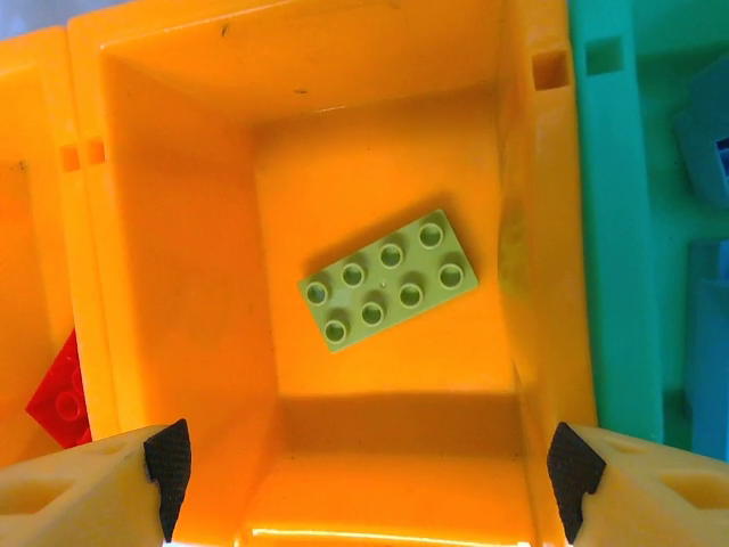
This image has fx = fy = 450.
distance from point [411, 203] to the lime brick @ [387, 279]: 3.1 cm
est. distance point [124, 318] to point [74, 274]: 2.0 cm
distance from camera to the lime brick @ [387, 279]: 17.3 cm
